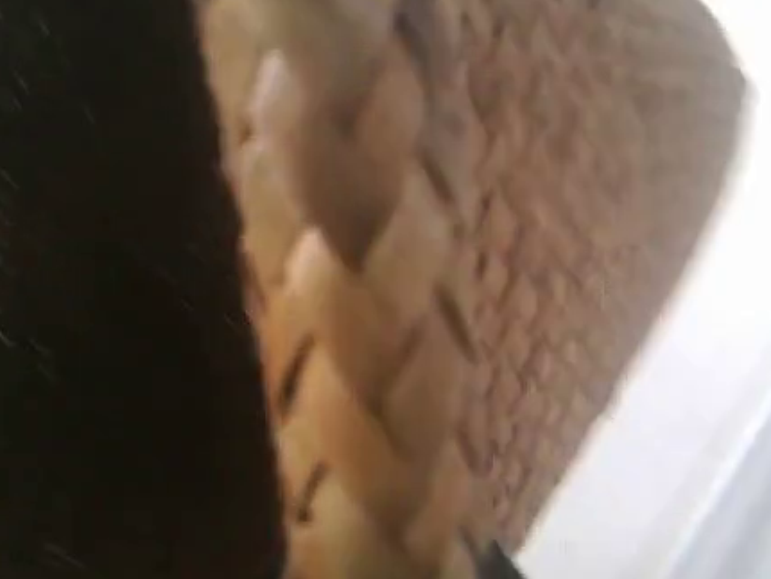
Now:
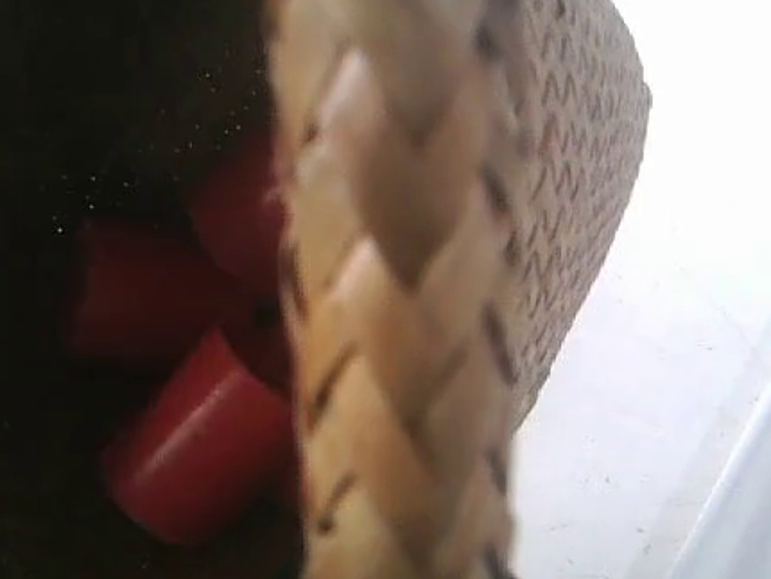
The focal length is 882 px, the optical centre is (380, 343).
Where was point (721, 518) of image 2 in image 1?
out of view
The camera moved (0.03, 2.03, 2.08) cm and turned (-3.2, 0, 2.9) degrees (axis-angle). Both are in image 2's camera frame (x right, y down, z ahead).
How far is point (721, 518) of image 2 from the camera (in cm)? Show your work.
In image 1: out of view, so can't triangulate
Depth by eye ≈ 35.3 cm
